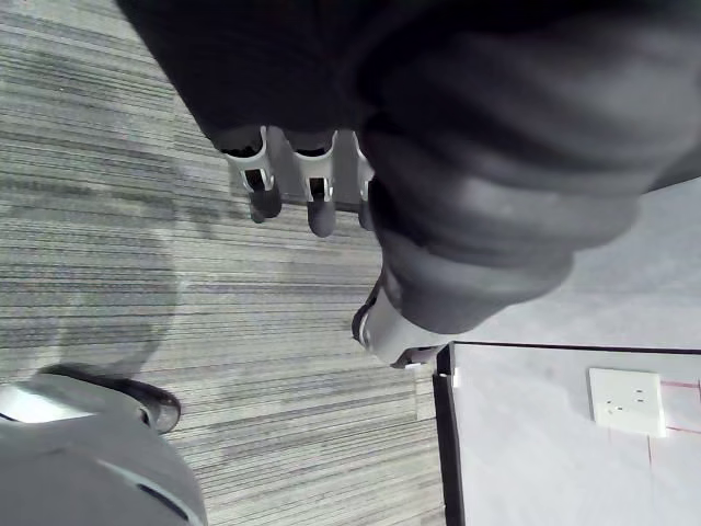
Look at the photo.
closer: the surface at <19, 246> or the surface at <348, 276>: The surface at <19, 246>
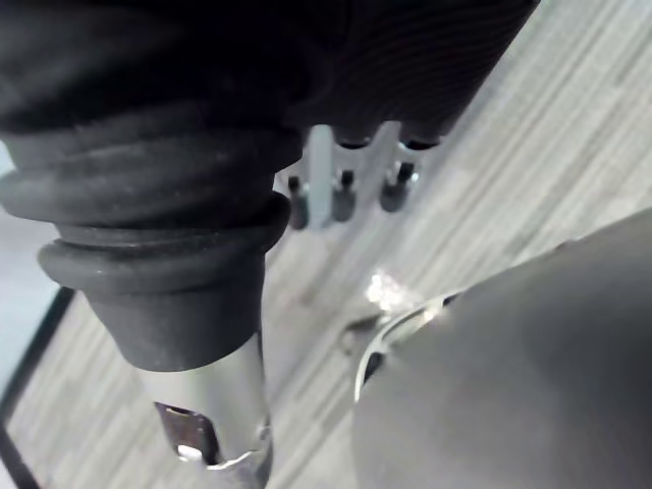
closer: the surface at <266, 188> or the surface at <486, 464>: The surface at <266, 188>
